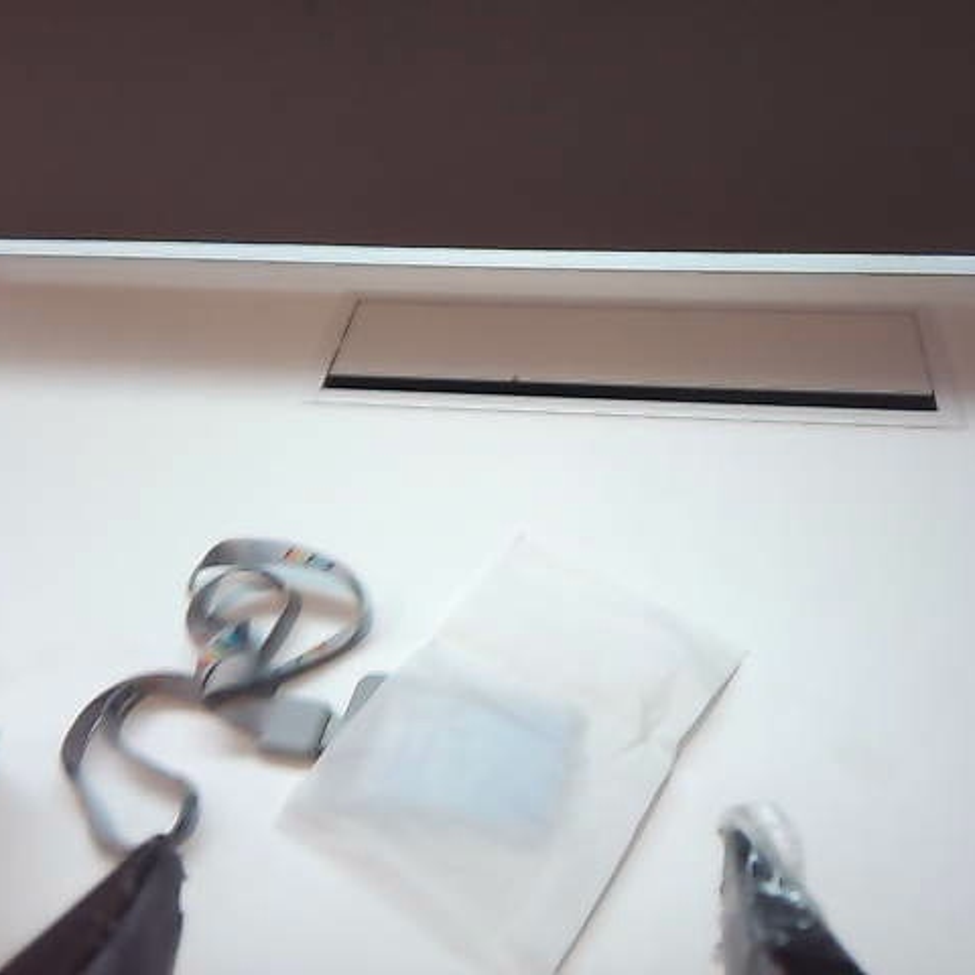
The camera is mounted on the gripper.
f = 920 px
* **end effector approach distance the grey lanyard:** 24.6 cm
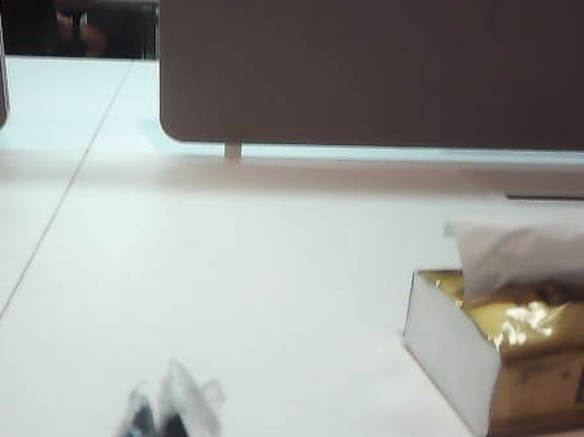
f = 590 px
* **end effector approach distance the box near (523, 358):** 17.5 cm
